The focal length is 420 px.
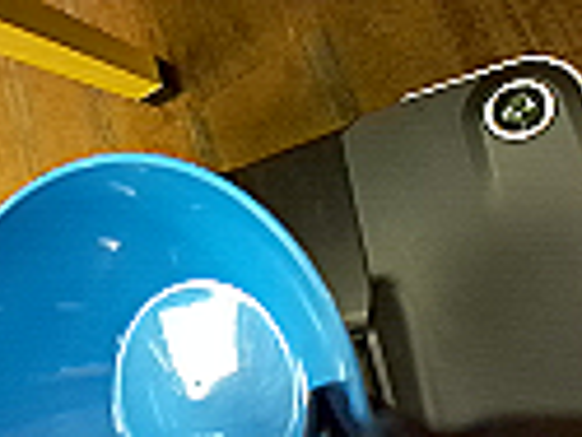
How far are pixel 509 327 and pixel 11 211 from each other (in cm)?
39.0

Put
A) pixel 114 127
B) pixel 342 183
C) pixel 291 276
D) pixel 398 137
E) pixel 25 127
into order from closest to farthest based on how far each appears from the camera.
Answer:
pixel 291 276 → pixel 398 137 → pixel 342 183 → pixel 114 127 → pixel 25 127

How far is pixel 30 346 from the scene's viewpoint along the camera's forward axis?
17.2 centimetres

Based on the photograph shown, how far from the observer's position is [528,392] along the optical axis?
1.215 feet

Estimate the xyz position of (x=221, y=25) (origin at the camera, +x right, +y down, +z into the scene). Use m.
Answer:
(-0.148, -0.410, 0.886)

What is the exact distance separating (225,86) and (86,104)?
45.5cm

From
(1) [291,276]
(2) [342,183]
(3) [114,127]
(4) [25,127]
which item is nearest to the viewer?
(1) [291,276]

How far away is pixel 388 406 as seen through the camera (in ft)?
1.021

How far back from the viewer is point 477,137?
409 mm

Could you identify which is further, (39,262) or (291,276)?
(39,262)

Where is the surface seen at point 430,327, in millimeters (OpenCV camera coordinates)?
(134, 105, 409)

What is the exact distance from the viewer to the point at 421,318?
1.357 feet

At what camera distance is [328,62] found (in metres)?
0.777

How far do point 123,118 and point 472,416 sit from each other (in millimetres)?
960

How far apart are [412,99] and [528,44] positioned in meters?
0.315

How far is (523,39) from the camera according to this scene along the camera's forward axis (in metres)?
0.632

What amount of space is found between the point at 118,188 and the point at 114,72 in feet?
2.382

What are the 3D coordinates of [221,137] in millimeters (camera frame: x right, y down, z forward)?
(-148, -173, 886)

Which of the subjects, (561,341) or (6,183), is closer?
(561,341)

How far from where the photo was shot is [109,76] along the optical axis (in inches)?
31.00

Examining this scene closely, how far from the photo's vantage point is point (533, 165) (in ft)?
1.266

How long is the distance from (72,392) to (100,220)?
0.077m

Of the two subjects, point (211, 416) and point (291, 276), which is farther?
point (211, 416)
